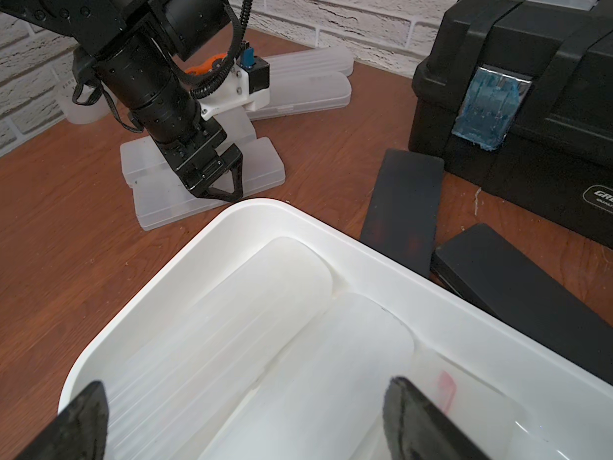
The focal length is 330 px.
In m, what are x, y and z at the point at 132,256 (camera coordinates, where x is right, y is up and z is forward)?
(-0.212, -0.030, 0.376)

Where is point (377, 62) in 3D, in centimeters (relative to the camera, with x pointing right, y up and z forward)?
(12.8, 29.5, 63.9)

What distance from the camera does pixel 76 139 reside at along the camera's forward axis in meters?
0.498

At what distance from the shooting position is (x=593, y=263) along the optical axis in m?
0.384

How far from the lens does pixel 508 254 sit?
1.186 feet

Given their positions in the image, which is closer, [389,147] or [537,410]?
[537,410]

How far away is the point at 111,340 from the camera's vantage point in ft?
0.841

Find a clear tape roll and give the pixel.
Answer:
[84, 109]

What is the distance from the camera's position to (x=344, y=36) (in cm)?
64.8

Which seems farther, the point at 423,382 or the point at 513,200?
the point at 513,200

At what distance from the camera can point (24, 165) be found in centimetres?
46.4

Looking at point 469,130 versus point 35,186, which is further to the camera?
point 35,186

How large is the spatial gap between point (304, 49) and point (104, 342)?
625 millimetres

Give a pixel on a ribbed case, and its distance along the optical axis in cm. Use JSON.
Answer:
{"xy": [227, 318], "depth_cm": 29.8}

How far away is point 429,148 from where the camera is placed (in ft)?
1.446

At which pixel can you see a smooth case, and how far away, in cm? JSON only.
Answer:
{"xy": [305, 390], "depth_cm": 28.7}

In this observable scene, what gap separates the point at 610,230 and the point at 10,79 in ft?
2.860

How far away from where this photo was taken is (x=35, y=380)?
293 millimetres

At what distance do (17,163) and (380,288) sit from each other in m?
0.573

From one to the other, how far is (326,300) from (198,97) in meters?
0.222
